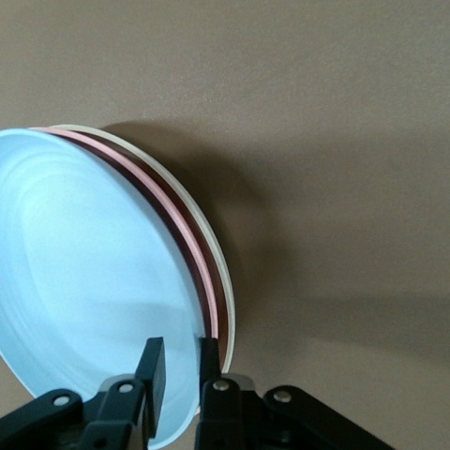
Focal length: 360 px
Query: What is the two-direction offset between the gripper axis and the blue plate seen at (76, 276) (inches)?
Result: It's 2.7 in to the left and 0.8 in up.
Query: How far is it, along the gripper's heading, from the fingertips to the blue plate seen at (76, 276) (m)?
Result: It's 0.067 m.
